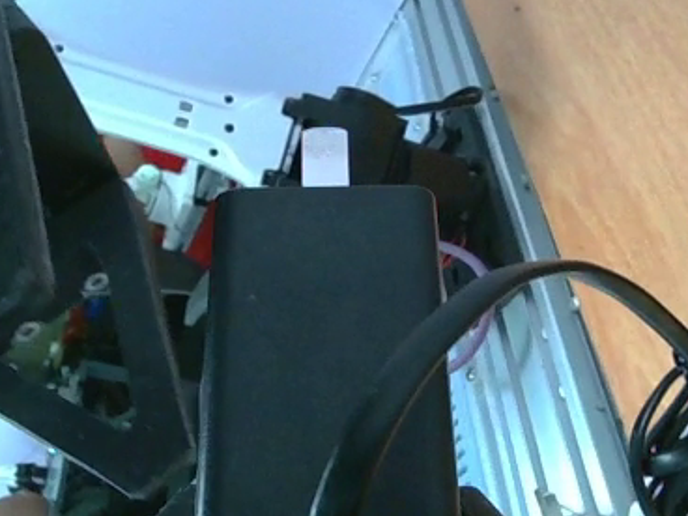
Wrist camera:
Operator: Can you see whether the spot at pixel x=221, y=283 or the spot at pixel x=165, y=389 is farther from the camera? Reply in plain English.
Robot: Probably the spot at pixel x=165, y=389.
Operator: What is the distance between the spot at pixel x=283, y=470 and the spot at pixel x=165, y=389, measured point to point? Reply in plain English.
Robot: The distance is about 3.5 inches.
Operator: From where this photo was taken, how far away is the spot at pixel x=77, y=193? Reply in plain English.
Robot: The depth is 7.0 inches.
